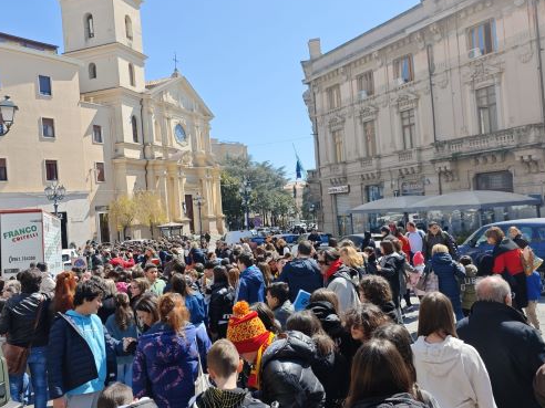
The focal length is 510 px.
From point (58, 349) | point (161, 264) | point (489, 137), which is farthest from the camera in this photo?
point (489, 137)

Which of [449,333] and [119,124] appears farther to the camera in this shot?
[119,124]

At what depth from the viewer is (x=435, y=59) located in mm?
27563

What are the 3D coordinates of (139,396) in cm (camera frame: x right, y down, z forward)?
(-108, 156, 407)

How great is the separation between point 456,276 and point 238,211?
59.4 m

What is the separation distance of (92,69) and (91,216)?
14422mm

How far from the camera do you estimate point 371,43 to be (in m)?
31.8

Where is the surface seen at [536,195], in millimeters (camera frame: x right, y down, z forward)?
(11908, -395, 22834)

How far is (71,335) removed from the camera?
4723 mm

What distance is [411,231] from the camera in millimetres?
12245

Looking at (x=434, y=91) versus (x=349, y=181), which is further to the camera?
(x=349, y=181)

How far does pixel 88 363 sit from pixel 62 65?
3942 cm

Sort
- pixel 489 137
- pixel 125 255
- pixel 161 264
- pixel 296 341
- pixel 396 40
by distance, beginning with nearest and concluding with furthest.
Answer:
pixel 296 341 → pixel 161 264 → pixel 125 255 → pixel 489 137 → pixel 396 40

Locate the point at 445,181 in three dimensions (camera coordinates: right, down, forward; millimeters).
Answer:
(9355, -1190, 27343)

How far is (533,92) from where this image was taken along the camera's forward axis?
22979 mm

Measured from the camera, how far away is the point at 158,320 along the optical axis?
482cm

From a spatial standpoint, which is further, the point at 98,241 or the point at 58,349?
the point at 98,241

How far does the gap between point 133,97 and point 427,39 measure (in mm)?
28775

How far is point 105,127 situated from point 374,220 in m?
26.5

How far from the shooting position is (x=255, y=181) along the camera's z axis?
7286 centimetres

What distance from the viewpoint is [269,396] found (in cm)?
320

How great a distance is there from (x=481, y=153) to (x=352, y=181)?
1039 centimetres

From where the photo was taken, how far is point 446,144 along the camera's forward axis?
26.8 metres
